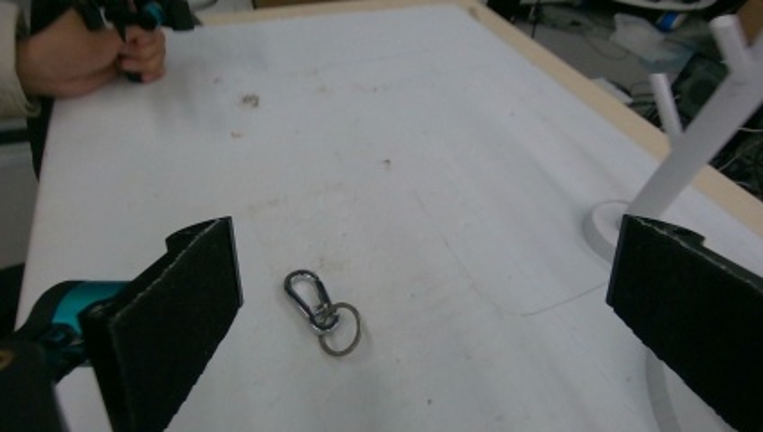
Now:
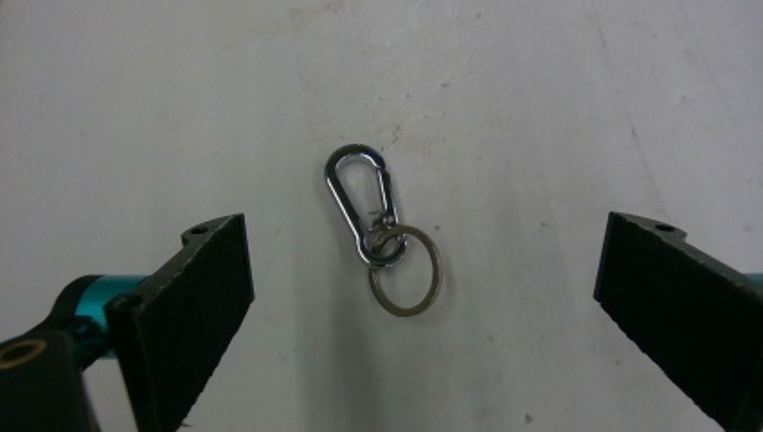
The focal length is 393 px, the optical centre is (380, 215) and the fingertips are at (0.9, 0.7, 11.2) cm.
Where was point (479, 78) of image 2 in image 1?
[362, 228]
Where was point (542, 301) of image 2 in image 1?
[422, 334]
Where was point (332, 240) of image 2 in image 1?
[292, 326]
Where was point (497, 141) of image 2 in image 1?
[378, 257]
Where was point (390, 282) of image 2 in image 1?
[332, 341]
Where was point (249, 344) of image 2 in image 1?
[246, 402]
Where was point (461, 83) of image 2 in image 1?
[353, 232]
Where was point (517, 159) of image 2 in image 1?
[391, 264]
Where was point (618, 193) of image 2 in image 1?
[445, 272]
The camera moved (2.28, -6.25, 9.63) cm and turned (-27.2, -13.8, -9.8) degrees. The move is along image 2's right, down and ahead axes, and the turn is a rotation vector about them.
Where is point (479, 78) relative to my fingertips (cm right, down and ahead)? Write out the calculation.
Same point in image 1: (362, 228)
Lens distortion: small
With the camera's turn undone = (362, 228) rotated by (27.2, 13.8, 9.8) degrees = (478, 33)
Disparity in y = 33 − 78 = -45 px
Pixels from centre = 33 − 215 = -182 px
Depth = (focal length × move down − pixels from centre × move ahead) / disparity = (393 × (-6.25) − (-182) × 9.63) / (-45) = (-2456.25 − (-1752.66)) / (-45) = -703.59 / (-45) = 15.6 cm
Right of the camera = (x − centre x) × depth / focal length = (479 − 380) × 15.6 / 393 = 3.9 cm
Down from the camera = (y − centre y) × depth / focal length = (78 − 215) × 15.6 / 393 = -5.4 cm
From the fingertips = (right, down, depth) − fingertips = (3.9, -5.4, 15.6) − (0.9, 0.7, 11.2) = (3.0, -6.1, 4.4) cm
Would closing now pinch that exact spot? no
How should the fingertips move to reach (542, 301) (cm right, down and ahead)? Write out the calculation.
Same point in image 1: (422, 334)
Lens distortion: small
With the camera's turn undone = (422, 334) rotated by (27.2, 13.8, 9.8) degrees = (515, 158)
Disparity in y = 158 − 301 = -143 px
Pixels from centre = 158 − 215 = -57 px
Depth = (focal length × move down − pixels from centre × move ahead) / disparity = (393 × (-6.25) − (-57) × 9.63) / (-143) = (-2456.25 − (-548.91)) / (-143) = -1907.34 / (-143) = 13.3 cm
Right of the camera = (x − centre x) × depth / focal length = (542 − 380) × 13.3 / 393 = 5.5 cm
Down from the camera = (y − centre y) × depth / focal length = (301 − 215) × 13.3 / 393 = 2.9 cm
From the fingertips = (right, down, depth) − fingertips = (5.5, 2.9, 13.3) − (0.9, 0.7, 11.2) = (4.6, 2.2, 2.1) cm
Would closing now pinch that exact spot? no
